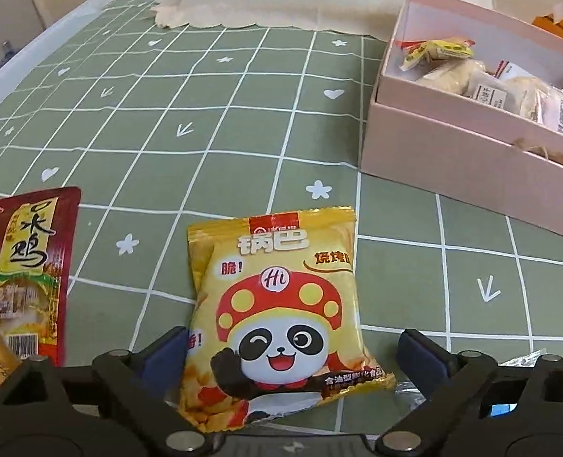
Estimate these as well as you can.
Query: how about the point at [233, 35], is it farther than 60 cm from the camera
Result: No
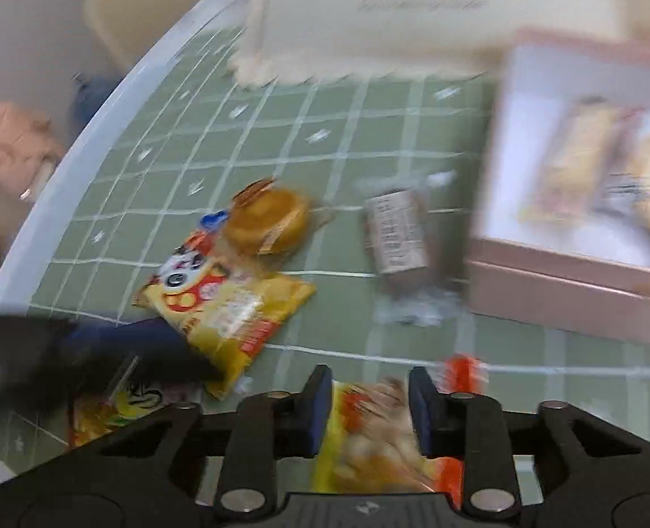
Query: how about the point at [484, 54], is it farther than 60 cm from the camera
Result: No
